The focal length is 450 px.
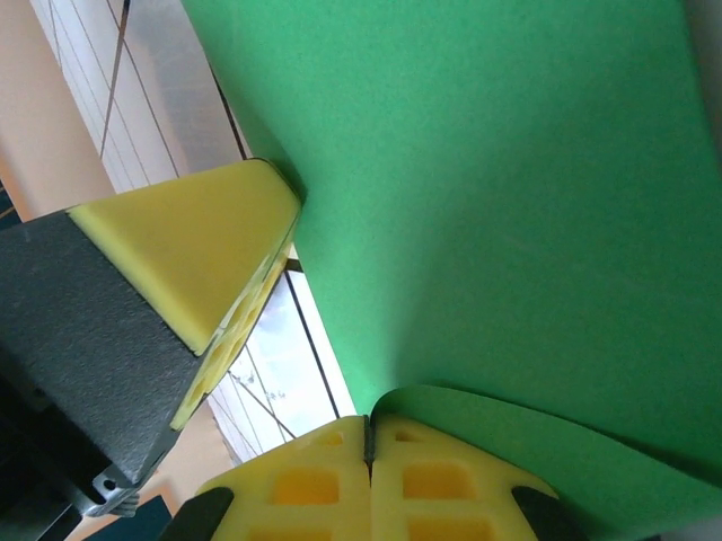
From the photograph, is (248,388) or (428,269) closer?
(428,269)

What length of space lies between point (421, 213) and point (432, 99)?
0.018 metres

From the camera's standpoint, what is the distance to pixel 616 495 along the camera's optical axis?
0.188 feet

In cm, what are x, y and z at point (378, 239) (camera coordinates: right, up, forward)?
(0.3, 0.7, 8.5)

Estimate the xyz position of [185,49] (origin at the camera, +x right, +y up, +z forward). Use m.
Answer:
(-0.052, 0.067, 0.131)

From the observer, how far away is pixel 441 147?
0.206 feet

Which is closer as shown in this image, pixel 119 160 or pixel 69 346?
pixel 69 346

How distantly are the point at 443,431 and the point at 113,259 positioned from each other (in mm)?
67

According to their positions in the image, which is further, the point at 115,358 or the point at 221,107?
the point at 221,107

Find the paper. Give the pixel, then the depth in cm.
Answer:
(508,203), 5.8 cm

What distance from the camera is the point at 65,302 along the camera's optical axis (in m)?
0.083

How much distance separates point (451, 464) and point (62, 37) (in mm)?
470

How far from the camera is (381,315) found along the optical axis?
0.096 m

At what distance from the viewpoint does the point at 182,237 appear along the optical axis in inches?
3.30

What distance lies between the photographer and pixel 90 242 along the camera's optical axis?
80mm

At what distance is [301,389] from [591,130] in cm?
15.0

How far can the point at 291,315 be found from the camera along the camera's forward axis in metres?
0.147

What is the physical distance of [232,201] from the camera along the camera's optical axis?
0.091 meters
